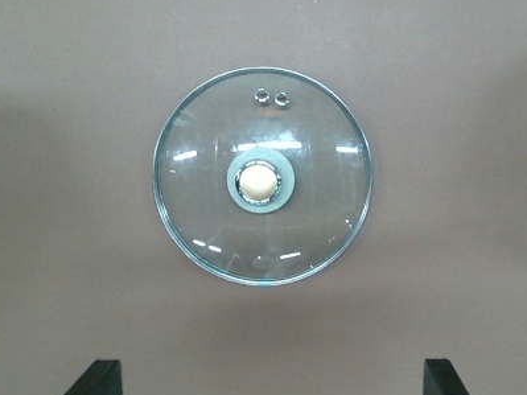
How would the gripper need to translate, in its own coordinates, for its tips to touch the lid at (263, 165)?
left 3.3 centimetres / up 4.4 centimetres / forward 34.7 centimetres
